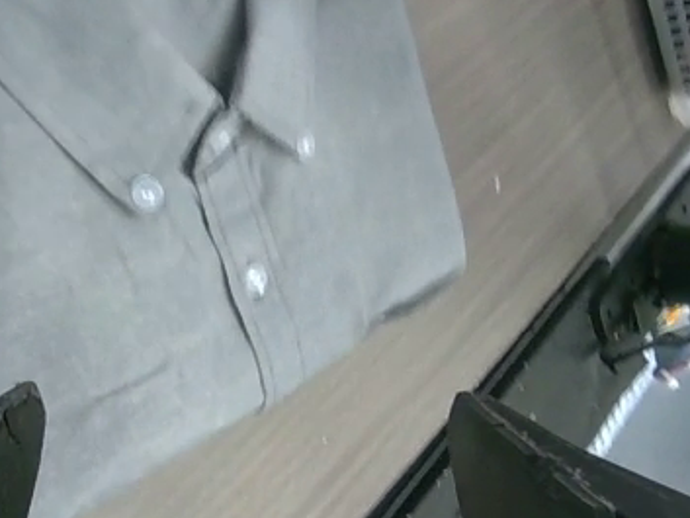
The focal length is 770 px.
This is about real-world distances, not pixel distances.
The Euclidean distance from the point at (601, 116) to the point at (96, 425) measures 17.0 inches.
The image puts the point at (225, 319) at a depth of 12.0 inches.
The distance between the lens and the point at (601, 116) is 22.2 inches.
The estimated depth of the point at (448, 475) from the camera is 18.1 inches.
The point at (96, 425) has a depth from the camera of 10.5 inches.
